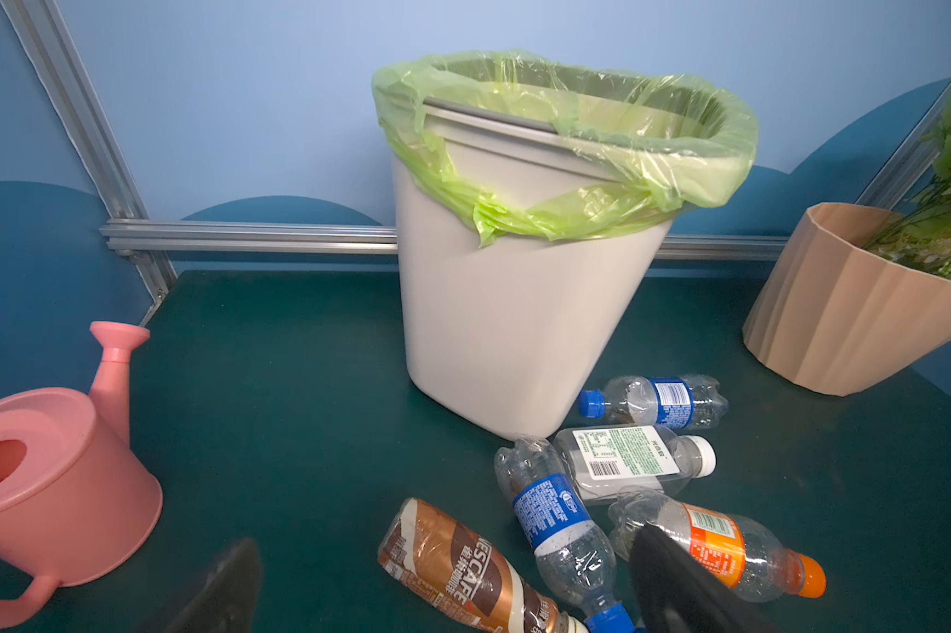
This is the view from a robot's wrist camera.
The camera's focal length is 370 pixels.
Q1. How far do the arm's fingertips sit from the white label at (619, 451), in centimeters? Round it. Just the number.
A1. 34

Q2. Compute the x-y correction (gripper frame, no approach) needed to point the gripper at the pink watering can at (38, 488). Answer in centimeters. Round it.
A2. 25 left, 9 down

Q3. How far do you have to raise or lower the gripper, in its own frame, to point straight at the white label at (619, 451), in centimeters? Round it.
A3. 17 down

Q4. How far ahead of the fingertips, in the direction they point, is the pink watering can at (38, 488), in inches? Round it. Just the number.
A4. 4

